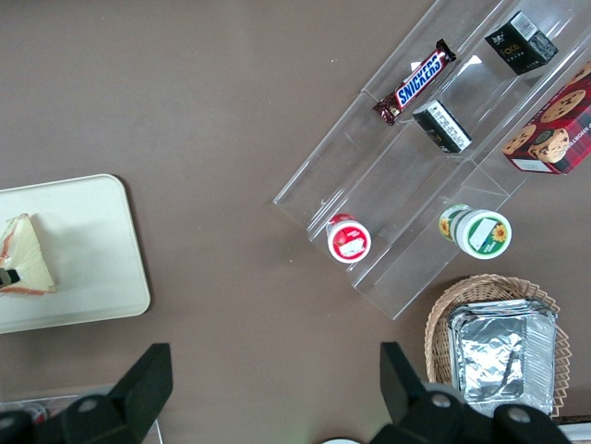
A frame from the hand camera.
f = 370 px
**Could you check if the point at (x=164, y=224) is closer to the camera than 100 centimetres? True or false?**
True

**Depth check: is the point at (x=312, y=210) in front of the point at (x=489, y=229) from the camera's point of view? True or false?**
False

**What distance separates the point at (x=167, y=186) from the point at (x=489, y=229)? Write numbers in words.**
Forty-nine centimetres

**What's the camera depth reading for the point at (x=378, y=26)? Write numbers in words.**
Fifty-six centimetres

